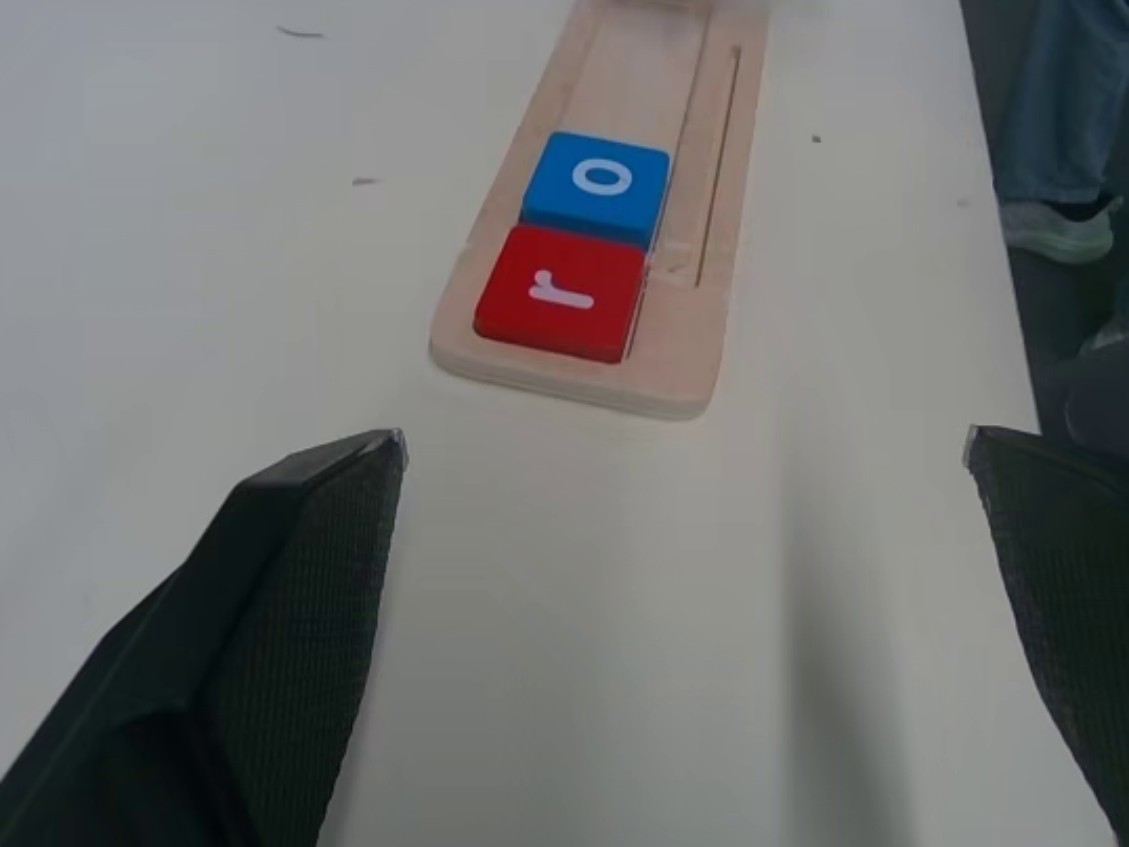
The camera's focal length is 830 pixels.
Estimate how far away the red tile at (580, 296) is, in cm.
18.7
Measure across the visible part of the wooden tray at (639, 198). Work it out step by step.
Actual span ≈ 6.4 cm
Edges: (500, 169), (740, 220)
Apparent span = √((740 - 500)² + (220 - 169)²) = 245 px
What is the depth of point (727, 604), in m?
0.152
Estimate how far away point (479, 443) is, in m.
0.170
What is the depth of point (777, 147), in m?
0.243
